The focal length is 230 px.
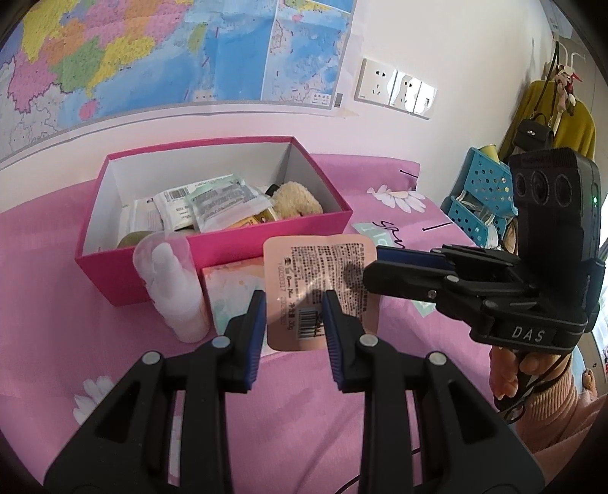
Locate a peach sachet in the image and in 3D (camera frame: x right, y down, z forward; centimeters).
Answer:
[315,266], at (1.1, 1.5, 12.6)

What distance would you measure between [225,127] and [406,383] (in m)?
0.377

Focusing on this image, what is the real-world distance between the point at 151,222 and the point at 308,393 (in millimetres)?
250

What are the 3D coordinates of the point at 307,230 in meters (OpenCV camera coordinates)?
(0.013, -0.008, 0.233)

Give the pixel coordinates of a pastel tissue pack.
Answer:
(232, 284)

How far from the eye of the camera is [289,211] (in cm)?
25.4

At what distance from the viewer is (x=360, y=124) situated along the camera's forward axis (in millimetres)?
417

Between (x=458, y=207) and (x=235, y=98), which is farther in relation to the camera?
(x=458, y=207)

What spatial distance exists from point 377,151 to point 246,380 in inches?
20.69

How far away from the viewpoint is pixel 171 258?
0.143 m

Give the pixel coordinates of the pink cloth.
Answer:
(75, 323)

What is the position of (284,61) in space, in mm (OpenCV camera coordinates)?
(-16, -268, 280)

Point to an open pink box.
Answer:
[266, 235]

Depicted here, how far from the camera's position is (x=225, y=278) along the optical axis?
0.654ft

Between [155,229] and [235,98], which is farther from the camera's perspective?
[235,98]

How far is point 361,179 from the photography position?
0.487 meters

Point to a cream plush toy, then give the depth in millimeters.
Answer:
(296,197), 255 millimeters

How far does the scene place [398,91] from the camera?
377mm

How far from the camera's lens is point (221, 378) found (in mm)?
65

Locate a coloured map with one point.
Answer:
(152, 49)

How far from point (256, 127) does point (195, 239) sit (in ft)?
0.818

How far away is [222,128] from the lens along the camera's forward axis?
0.325 m

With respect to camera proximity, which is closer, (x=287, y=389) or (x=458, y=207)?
(x=287, y=389)
